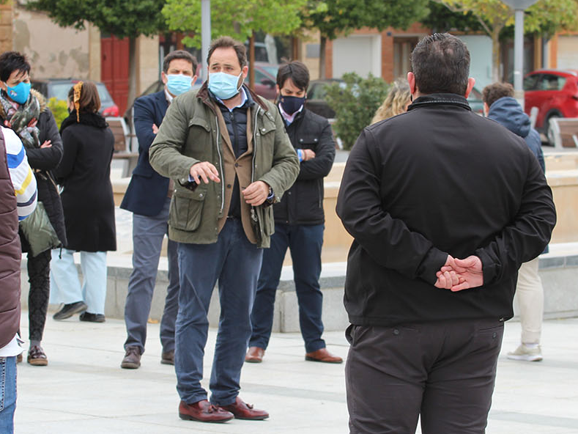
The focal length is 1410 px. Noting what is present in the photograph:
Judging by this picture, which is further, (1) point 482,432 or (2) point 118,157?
(2) point 118,157

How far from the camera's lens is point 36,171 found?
882cm

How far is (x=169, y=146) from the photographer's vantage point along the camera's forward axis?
6808 mm

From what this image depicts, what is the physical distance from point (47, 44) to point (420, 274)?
3744 cm

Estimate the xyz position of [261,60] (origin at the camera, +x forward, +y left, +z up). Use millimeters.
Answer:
(40932, 808, 4535)

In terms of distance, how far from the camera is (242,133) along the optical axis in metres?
6.96

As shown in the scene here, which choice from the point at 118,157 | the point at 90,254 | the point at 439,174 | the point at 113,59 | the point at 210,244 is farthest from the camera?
the point at 113,59

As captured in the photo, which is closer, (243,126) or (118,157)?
(243,126)

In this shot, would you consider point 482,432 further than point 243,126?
No

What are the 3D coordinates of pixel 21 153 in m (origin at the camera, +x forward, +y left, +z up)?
(3.92, 0.74, 0.18)

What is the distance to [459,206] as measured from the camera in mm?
4334

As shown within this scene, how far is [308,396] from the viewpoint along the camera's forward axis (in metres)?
7.92

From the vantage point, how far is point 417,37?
47.3 metres

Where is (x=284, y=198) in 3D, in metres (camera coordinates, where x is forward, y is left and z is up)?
(8.95, 0.03, 0.12)

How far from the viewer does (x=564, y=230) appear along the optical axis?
14.2 meters

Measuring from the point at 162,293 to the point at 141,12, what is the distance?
28002mm

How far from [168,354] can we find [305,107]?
1.81 meters

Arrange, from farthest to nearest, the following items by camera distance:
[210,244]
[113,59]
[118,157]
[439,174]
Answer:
[113,59]
[118,157]
[210,244]
[439,174]

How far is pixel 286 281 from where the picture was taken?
10.0m

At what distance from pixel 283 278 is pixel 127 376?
1973mm

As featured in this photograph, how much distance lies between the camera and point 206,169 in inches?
258

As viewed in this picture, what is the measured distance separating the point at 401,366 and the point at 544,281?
7207 millimetres

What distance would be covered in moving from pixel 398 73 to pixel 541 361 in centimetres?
3839
